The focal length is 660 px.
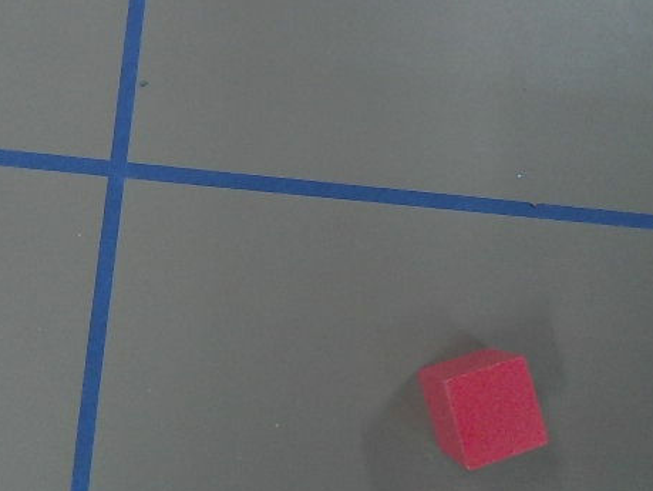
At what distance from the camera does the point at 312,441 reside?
0.41 meters

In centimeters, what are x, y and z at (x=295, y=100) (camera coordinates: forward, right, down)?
(41.8, -2.0, -9.3)

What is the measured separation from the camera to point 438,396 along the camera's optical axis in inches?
15.40

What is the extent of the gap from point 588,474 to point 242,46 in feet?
1.16

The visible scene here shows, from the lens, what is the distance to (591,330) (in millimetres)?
449

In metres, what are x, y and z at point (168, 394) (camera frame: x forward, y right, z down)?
(0.395, -0.095, 0.089)

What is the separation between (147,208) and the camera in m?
0.40

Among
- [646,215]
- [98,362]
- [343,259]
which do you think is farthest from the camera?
[646,215]

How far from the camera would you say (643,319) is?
45.6 centimetres

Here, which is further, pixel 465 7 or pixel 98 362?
pixel 465 7

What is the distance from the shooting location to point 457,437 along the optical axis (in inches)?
14.79

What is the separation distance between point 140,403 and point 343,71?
242mm

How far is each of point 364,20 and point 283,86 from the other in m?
0.07

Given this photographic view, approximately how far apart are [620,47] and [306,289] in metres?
0.28

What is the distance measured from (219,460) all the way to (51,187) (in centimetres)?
19.2

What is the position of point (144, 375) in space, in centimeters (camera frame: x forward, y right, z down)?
(39.2, -10.9, 7.7)

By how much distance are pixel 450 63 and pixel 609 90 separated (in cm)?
11.5

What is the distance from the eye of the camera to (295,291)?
1.352ft

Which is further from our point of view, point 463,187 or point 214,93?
point 463,187

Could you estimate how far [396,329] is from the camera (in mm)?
423

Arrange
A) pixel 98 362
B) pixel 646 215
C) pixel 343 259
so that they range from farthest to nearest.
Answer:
pixel 646 215 > pixel 343 259 > pixel 98 362

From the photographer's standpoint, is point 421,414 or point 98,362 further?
point 421,414

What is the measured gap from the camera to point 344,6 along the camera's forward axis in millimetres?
427
